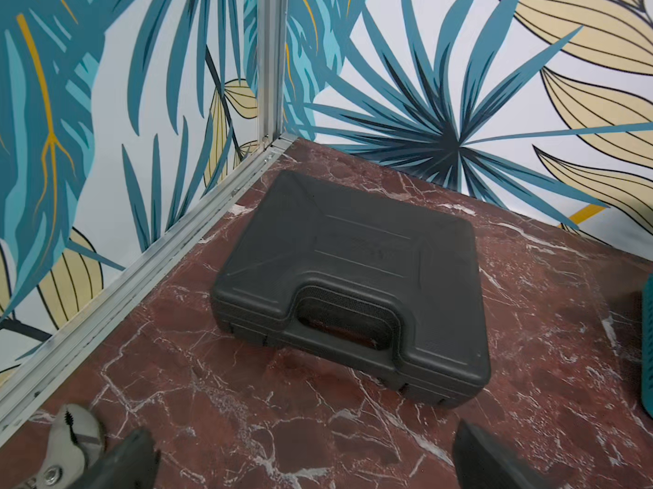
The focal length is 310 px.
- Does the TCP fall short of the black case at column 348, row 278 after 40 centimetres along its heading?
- no
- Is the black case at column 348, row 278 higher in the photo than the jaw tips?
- Yes.
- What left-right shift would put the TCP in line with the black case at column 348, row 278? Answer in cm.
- About 3.7 centimetres to the right, I think.
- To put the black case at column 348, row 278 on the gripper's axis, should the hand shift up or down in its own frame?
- It's down.
